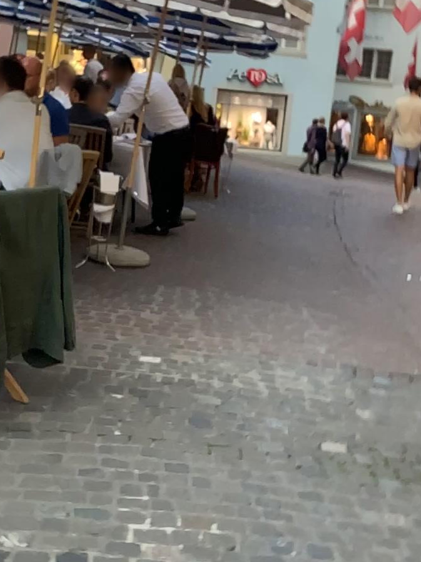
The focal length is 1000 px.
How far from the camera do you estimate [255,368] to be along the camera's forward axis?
4877mm

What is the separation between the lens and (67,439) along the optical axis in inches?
144

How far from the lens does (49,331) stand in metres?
4.06

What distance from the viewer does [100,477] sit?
3374 millimetres

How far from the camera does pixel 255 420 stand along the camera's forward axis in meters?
4.17
